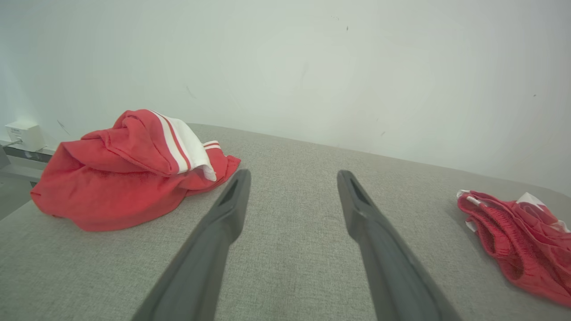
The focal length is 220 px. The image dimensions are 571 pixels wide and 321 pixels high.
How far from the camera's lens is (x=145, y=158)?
19.8cm

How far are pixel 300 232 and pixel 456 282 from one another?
0.169 meters

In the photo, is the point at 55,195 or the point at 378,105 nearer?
the point at 55,195

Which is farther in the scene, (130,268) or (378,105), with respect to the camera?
(378,105)

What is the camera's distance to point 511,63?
0.523 m

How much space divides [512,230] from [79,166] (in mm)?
451

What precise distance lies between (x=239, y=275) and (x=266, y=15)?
54.8 centimetres

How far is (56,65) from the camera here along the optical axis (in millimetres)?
604

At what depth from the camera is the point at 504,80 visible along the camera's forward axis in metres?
0.543

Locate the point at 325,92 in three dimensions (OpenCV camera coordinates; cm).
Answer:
(11.4, -16.7, 58.9)

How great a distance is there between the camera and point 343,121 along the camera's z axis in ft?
2.039

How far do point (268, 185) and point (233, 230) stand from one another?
22.0 cm

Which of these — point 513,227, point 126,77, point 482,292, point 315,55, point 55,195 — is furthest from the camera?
point 126,77

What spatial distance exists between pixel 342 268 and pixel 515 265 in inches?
7.62

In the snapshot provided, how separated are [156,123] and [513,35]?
795 millimetres

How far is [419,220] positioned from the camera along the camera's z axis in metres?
0.285

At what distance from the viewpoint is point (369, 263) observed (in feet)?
0.238

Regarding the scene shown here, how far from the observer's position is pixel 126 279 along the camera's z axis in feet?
0.591

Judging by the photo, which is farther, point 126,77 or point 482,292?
point 126,77

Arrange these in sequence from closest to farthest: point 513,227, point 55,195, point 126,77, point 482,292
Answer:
point 55,195, point 482,292, point 513,227, point 126,77

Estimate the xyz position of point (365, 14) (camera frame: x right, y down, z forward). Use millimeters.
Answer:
(192, -330, 502)

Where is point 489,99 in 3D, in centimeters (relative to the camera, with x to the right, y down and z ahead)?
(56.0, -15.1, 56.8)

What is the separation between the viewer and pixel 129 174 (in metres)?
0.204
